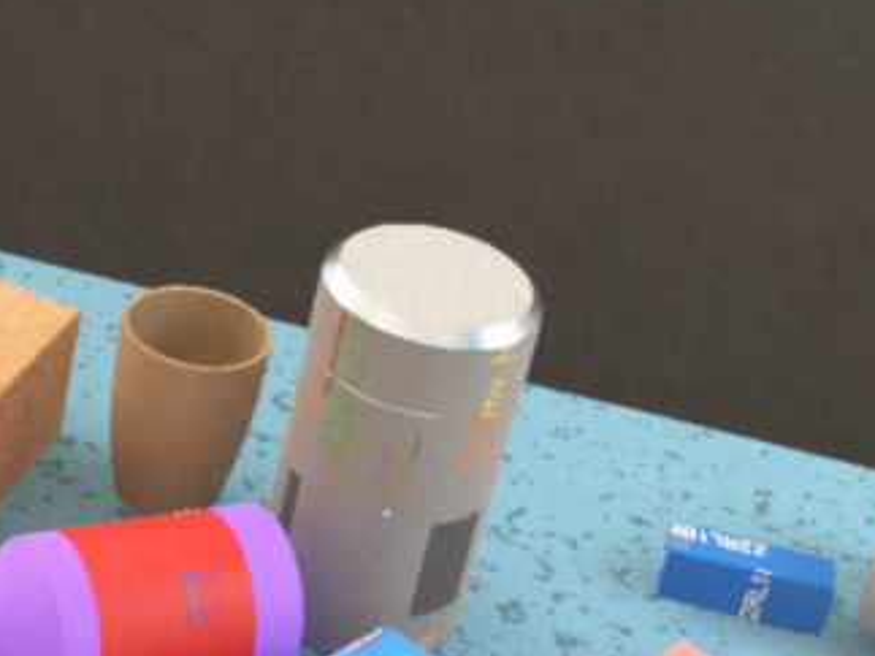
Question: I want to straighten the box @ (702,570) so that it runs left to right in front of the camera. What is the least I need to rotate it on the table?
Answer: 6 deg.

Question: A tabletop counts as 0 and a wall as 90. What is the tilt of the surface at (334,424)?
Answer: 90 deg.

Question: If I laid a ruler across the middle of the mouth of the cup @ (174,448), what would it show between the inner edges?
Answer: 1.7 inches.

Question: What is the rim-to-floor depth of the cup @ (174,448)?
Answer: 2.4 inches.

